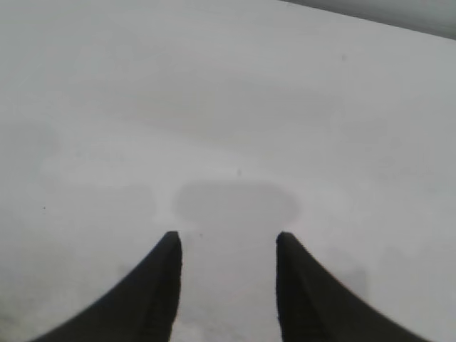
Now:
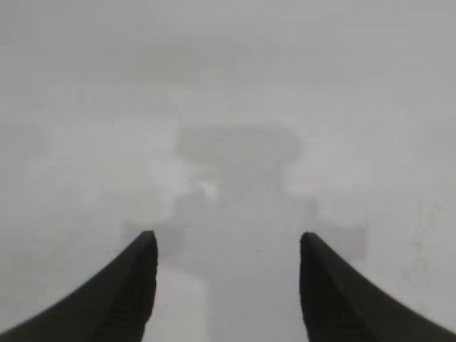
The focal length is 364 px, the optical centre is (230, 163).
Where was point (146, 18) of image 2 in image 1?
[282, 189]
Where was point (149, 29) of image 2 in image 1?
[283, 202]
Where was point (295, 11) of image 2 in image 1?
[442, 225]
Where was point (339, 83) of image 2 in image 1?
out of view
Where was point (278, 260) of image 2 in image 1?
out of view
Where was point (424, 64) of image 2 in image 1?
out of view
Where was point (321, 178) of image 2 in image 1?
out of view
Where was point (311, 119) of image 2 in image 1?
out of view
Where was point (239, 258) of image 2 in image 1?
out of view
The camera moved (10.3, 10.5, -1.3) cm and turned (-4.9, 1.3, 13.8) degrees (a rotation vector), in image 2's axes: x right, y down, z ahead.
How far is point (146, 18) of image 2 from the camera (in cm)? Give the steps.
Same point in image 1: (282, 189)
Lens distortion: small
Without the rotation = (282, 189) rotated by (4.9, -1.3, -13.8) degrees = (275, 146)
Shift in x = 275 − 146 = 129 px
Pixels from centre = 275 − 230 = 45 px
Depth = (focal length × move right − pixels from centre × move ahead) / shift = (364 × 10.3 − 45 × (-1.3)) / 129 = (3749.2 − (-58.5)) / 129 = 3807.7 / 129 = 29.5 cm
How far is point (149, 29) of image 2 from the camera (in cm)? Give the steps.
Same point in image 1: (283, 202)
Lens distortion: small
Without the rotation = (283, 202) rotated by (4.9, -1.3, -13.8) degrees = (278, 158)
Shift in x = 278 − 149 = 129 px
Pixels from centre = 278 − 230 = 48 px
Depth = (focal length × move right − pixels from centre × move ahead) / shift = (364 × 10.3 − 48 × (-1.3)) / 129 = (3749.2 − (-62.4)) / 129 = 3811.6 / 129 = 29.5 cm
